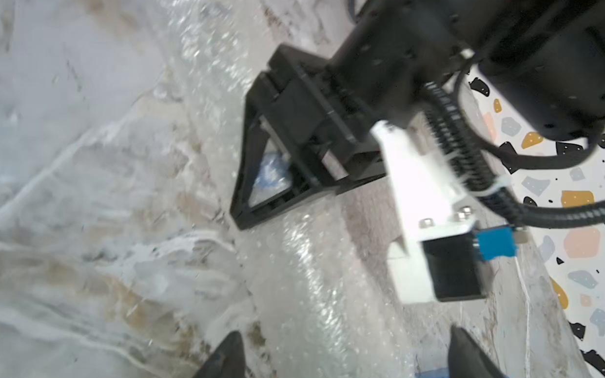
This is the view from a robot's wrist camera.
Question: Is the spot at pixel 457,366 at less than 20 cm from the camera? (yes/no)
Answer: yes

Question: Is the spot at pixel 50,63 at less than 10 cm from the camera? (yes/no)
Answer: no

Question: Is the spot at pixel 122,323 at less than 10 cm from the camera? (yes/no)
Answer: no

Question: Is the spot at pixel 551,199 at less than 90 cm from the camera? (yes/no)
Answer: yes

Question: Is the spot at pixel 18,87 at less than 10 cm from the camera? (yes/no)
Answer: no

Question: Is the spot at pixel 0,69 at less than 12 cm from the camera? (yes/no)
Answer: no

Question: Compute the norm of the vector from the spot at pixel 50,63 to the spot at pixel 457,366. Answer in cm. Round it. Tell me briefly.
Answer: ~26 cm

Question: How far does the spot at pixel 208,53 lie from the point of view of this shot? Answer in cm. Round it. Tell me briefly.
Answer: Estimated at 22 cm.

